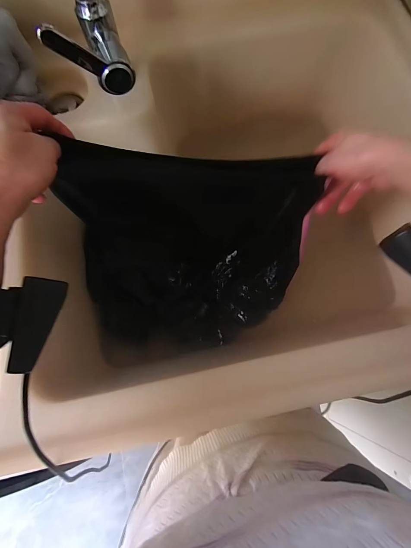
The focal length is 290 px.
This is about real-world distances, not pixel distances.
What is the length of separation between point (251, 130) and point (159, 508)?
0.59m

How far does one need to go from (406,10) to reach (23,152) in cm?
60.3

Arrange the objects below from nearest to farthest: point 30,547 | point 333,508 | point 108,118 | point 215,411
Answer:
point 333,508, point 215,411, point 108,118, point 30,547

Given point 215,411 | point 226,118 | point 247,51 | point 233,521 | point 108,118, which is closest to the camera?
point 233,521

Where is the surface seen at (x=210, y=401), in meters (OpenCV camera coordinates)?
(0.006, 0.144, 0.330)

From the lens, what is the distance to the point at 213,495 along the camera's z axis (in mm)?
288

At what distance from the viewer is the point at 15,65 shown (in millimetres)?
380

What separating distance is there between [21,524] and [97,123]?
4.372ft

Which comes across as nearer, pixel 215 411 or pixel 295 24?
pixel 215 411

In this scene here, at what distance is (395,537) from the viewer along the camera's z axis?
155 millimetres

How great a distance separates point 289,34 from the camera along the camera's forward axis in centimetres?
46.6

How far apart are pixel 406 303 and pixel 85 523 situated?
1204 millimetres

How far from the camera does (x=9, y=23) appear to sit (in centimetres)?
36.6

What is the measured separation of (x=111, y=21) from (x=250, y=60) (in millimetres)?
231

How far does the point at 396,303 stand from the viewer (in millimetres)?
483

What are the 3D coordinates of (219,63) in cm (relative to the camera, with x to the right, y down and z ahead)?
(2.3, -34.0, 46.9)

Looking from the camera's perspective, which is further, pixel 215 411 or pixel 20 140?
pixel 215 411

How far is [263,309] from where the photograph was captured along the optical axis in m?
0.49

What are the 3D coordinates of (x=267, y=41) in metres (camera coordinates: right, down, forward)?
(0.100, -0.372, 0.464)

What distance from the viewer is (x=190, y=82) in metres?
0.47

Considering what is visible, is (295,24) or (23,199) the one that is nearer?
(23,199)

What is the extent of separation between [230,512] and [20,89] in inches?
21.25

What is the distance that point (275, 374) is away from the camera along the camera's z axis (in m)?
0.34
